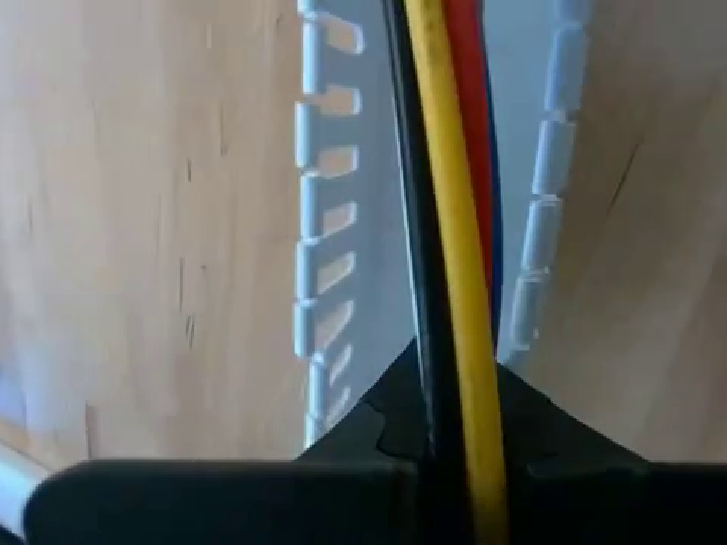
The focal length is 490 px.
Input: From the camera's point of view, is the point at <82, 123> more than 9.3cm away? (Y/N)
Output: Y
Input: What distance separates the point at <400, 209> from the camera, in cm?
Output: Its depth is about 14.6cm.
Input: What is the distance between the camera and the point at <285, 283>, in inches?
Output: Its depth is about 6.8in.
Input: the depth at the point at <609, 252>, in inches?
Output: Roughly 5.0in.
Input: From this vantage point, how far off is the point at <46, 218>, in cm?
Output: 21.4cm or so.
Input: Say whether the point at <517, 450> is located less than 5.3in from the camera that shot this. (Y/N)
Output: Y
